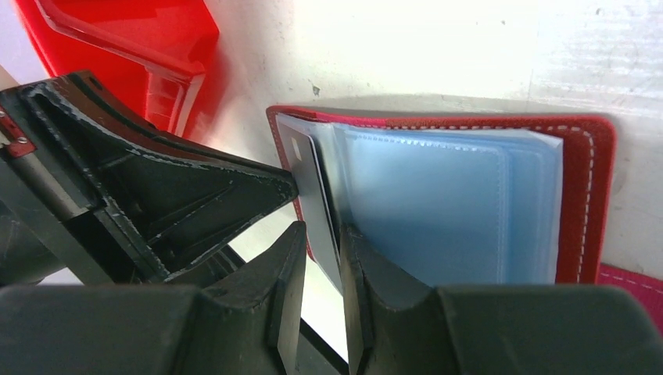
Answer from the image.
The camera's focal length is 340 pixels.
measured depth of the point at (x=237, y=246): 38.6 centimeters
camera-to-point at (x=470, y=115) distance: 10.2 centimeters
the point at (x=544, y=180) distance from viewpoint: 8.3 centimeters
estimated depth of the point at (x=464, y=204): 10.3 centimeters
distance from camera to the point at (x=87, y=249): 14.1 centimeters
